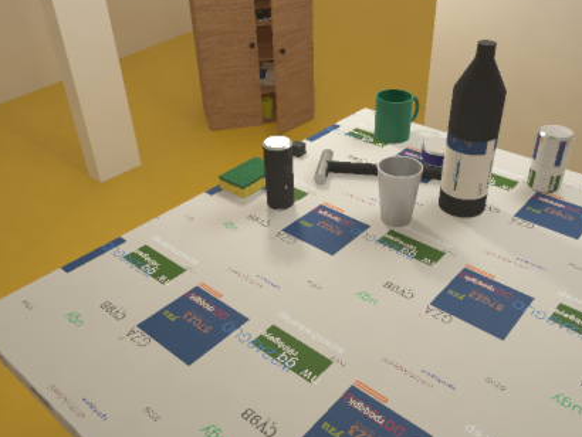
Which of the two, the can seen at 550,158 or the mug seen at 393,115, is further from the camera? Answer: mug
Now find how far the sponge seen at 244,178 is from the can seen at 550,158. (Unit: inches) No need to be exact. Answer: 23
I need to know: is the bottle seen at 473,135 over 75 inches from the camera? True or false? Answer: false
